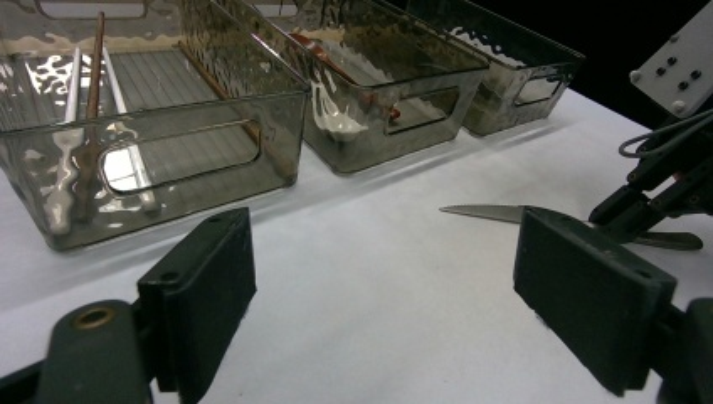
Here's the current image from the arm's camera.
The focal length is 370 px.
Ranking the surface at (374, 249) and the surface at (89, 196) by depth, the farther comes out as the surface at (374, 249).
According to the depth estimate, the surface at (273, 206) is 251 millimetres from the camera.
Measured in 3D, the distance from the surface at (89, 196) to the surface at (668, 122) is 374 millimetres.
